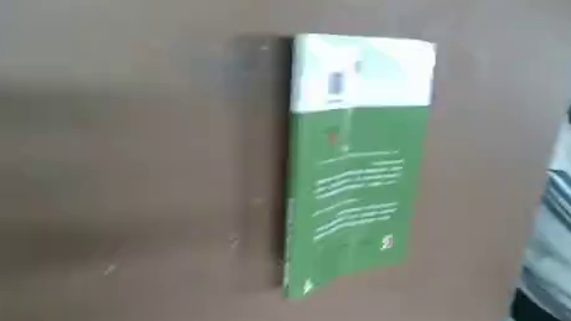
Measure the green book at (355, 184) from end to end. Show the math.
True span ≈ 23.6 cm
Edge pixels: (351, 271), (364, 37)
Apparent span = √((364 - 351)² + (271 - 37)²) = 234 px
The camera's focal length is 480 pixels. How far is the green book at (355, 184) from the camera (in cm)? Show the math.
Depth = focal length · true span / apparent span = 480 · 23.6 / 234 = 48.4 cm
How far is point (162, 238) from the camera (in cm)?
41.2
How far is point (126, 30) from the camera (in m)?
0.344
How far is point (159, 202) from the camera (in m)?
0.399
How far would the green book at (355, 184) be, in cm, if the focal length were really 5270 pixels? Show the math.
Depth = focal length · true span / apparent span = 5270 · 23.6 / 234 = 531.5 cm
